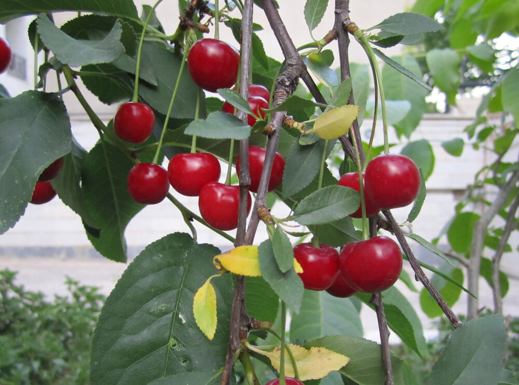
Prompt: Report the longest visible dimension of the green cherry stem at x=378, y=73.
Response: That's around 0.044 m.

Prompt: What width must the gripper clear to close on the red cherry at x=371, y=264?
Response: Probably around 0.020 m.

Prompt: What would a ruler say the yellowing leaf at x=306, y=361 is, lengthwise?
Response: I'd say 0.033 m.

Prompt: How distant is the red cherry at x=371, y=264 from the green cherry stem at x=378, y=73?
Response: About 0.065 m apart.

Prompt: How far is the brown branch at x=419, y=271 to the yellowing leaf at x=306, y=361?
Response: Estimated: 0.048 m.

